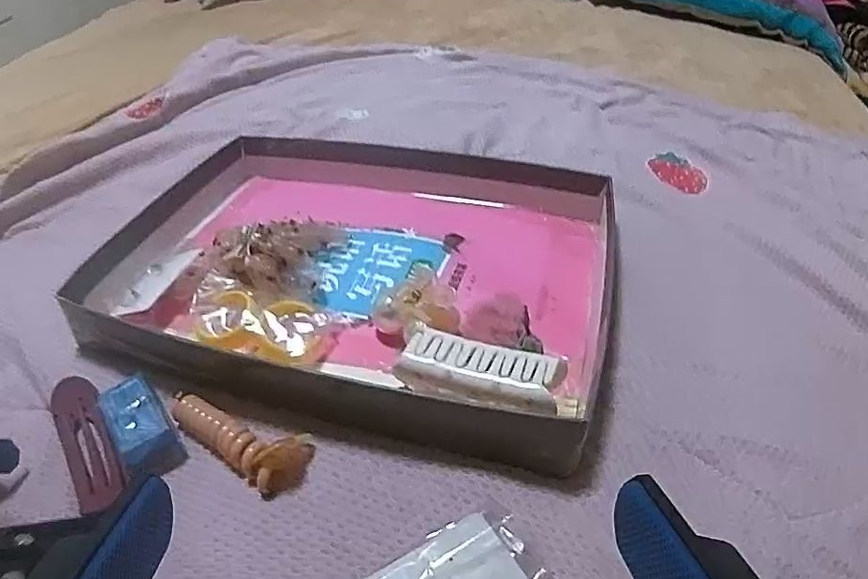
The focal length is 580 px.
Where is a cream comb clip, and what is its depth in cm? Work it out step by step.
Position in the image: (483, 370)
Edge pixels: (401, 351), (556, 388)
Size in pixels = √((556 - 401)² + (388 - 351)²) = 159 px
Physical size ≈ 7.1 cm
Distance from the camera = focal length · physical size / size in pixels = 580 · 7.1 / 159 = 25.9 cm
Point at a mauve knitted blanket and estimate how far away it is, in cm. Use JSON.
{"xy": [773, 309], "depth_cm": 31.2}
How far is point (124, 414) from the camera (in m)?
0.262
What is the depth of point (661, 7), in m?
0.957
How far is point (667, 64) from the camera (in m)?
0.709
